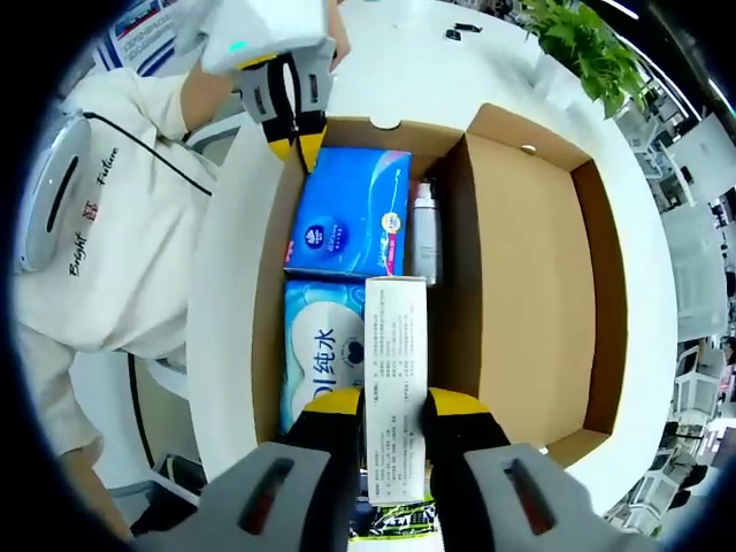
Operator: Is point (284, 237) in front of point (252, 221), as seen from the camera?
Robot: yes
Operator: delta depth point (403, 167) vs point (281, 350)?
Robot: 0.030 meters
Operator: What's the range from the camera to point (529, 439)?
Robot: 0.145 meters
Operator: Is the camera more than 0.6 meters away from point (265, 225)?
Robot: no
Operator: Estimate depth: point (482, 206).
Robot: 0.174 meters
